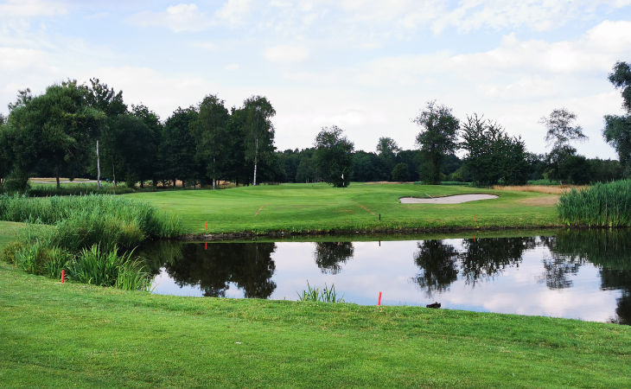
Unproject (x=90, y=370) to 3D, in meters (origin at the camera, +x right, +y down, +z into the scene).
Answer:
(-2.60, 2.03, 5.34)

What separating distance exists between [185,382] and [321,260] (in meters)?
15.3

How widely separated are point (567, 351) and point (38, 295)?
1030cm

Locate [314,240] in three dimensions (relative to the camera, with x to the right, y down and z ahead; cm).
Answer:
(-7, 260, 2602)

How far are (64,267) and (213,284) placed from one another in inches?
184

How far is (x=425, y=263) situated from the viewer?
19.7m

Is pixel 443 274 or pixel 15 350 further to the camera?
pixel 443 274

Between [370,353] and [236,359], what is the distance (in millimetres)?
1920

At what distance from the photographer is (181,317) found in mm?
8789

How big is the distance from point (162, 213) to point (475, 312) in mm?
23473

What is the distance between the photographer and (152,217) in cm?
2636

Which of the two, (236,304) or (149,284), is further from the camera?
(149,284)

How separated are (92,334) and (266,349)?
261 centimetres

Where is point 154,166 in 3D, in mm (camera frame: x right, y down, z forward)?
(-26500, -4618, 76125)

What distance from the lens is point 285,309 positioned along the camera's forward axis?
33.6 ft

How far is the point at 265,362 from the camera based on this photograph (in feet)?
19.5

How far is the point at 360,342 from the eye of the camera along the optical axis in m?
7.36

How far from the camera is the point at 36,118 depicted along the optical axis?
180 feet

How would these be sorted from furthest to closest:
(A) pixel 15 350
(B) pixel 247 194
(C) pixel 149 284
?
(B) pixel 247 194 > (C) pixel 149 284 > (A) pixel 15 350

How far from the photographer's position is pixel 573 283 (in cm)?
1586

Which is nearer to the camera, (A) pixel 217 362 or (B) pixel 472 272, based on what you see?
(A) pixel 217 362

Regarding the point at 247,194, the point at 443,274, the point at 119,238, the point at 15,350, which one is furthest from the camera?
the point at 247,194

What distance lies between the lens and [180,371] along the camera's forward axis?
550 centimetres
